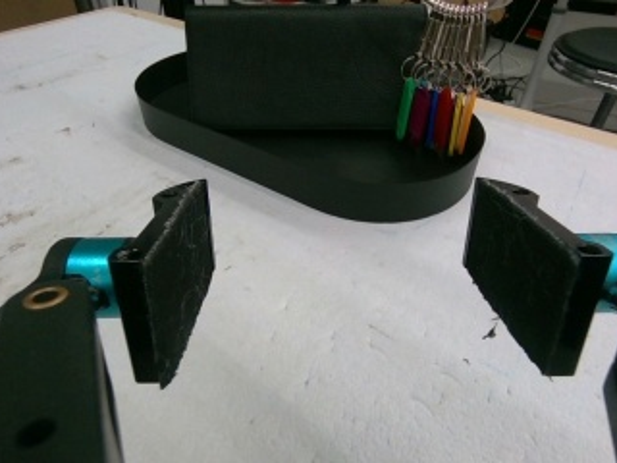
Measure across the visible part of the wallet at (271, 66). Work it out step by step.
Actual size ~ 16.5 cm
Endpoints: (187, 66), (400, 66)
Apparent size = 400 - 187 = 213 px
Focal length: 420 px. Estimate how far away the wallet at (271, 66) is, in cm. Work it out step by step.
Depth = focal length * actual size / apparent size = 420 * 16.5 / 213 = 32.5 cm
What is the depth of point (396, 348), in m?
0.196
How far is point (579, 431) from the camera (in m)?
0.167
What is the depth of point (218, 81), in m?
0.329
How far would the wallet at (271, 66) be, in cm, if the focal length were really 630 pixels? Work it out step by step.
Depth = focal length * actual size / apparent size = 630 * 16.5 / 213 = 48.8 cm
